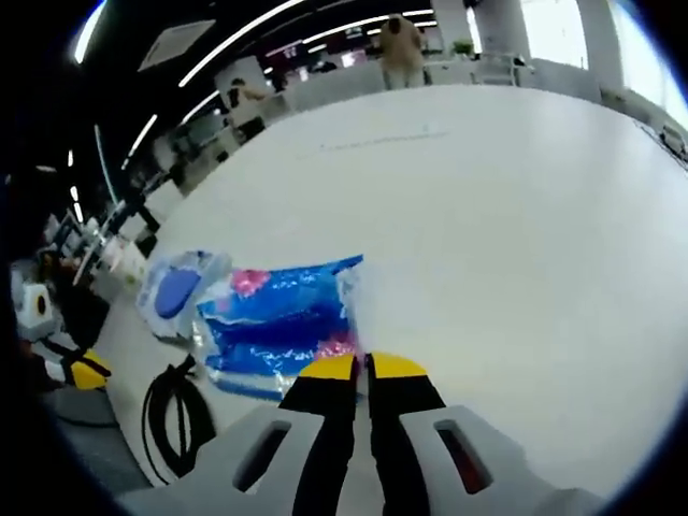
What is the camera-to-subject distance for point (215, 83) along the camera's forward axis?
107.52 inches

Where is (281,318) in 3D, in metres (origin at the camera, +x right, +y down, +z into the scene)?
(-0.046, 0.042, 0.133)

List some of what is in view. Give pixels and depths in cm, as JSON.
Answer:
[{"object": "small blue packet", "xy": [277, 323], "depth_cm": 13.4}]

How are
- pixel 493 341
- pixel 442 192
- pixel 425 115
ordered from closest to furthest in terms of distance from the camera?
pixel 493 341, pixel 442 192, pixel 425 115

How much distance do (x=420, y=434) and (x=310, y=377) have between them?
49 millimetres

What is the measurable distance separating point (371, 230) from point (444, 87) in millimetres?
779

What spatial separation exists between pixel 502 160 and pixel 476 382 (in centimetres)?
25.3

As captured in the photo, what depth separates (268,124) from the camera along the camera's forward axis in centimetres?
257.8

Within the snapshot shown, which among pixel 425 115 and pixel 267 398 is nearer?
pixel 267 398

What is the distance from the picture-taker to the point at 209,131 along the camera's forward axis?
3.272 meters

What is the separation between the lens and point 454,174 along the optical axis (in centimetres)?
22.9

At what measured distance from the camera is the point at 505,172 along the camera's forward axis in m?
0.207

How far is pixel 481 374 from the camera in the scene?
99 mm

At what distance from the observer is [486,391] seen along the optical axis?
91mm

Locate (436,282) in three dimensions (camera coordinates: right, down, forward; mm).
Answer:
(56, 21, 149)

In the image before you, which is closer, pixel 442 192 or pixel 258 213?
pixel 442 192

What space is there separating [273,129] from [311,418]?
1.008 m

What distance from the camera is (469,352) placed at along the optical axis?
111mm
